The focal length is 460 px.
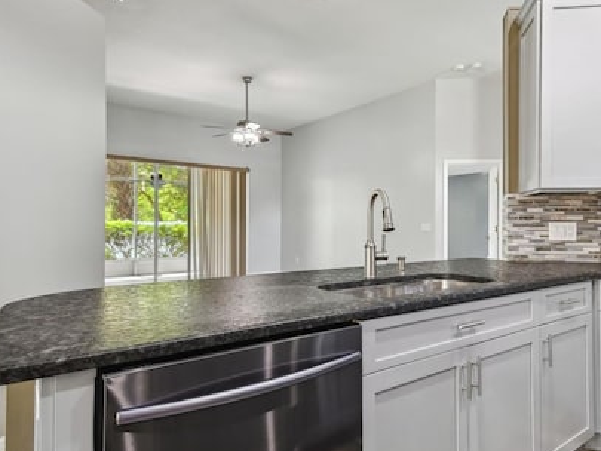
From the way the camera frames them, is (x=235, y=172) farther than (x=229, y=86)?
Yes

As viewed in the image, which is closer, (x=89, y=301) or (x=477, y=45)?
(x=89, y=301)

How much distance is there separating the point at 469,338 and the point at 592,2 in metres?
1.94

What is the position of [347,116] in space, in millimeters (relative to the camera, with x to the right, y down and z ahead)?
(763, -1697, 7035)

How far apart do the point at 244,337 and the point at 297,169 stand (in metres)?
7.28

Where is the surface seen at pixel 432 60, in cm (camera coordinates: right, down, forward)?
(144, -179, 476)

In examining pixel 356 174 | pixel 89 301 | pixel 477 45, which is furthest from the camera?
pixel 356 174

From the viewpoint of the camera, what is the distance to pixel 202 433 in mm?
1021

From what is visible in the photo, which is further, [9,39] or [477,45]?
[477,45]

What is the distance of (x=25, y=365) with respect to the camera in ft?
2.88

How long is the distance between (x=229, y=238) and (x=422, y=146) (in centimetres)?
432

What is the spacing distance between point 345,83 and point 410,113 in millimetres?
934

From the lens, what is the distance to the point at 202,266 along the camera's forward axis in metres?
8.80

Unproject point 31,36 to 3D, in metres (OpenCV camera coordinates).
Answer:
(-1.38, -1.00, 2.62)

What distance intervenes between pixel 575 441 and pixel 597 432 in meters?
0.22

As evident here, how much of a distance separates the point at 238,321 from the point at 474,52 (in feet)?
14.3

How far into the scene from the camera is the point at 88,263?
297cm

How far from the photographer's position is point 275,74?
17.9 ft

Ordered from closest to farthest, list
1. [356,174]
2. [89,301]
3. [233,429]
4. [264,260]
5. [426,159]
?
[233,429], [89,301], [426,159], [356,174], [264,260]

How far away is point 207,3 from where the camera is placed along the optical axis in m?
3.78

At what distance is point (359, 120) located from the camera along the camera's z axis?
678cm

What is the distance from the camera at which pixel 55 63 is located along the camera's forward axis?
2.75 meters

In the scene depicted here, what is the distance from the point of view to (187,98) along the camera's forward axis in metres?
6.56
